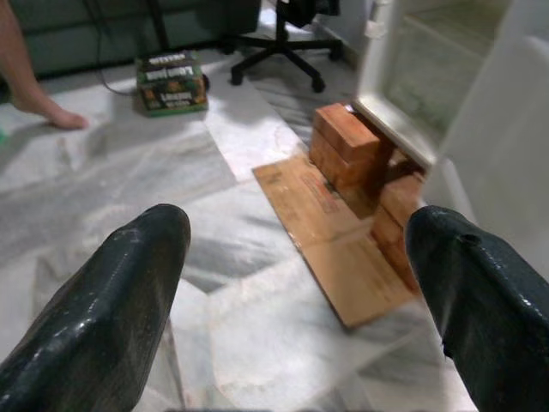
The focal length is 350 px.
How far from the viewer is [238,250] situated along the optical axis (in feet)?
3.155

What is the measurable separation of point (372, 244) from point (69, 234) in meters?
0.855

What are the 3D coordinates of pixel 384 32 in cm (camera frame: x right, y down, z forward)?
(27.5, -44.5, 88.8)

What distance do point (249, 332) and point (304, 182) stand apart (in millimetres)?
509

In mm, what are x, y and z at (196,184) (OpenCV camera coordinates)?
(-261, -69, 1118)

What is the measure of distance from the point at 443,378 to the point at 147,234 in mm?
894

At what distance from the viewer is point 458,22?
85.6 cm

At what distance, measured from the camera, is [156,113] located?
132.6 cm

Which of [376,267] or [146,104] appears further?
[146,104]

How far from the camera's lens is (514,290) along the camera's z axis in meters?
0.061

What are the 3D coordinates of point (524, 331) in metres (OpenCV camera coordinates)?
(0.041, 0.021, 0.058)

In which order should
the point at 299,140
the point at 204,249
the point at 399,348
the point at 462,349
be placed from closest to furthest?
the point at 462,349
the point at 399,348
the point at 204,249
the point at 299,140

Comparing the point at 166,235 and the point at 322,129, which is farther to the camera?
the point at 322,129

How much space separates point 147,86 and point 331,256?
0.878 metres

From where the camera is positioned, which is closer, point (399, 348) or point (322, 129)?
point (399, 348)

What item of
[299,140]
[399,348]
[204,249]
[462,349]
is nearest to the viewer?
[462,349]

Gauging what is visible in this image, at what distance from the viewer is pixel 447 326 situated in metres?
0.080

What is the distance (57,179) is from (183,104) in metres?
0.509

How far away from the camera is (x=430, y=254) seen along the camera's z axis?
0.087 meters

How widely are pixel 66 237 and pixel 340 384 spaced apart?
2.690ft

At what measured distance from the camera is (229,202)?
1.072 meters

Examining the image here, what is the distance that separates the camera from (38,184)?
3.619 ft

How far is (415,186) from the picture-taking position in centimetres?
86.1
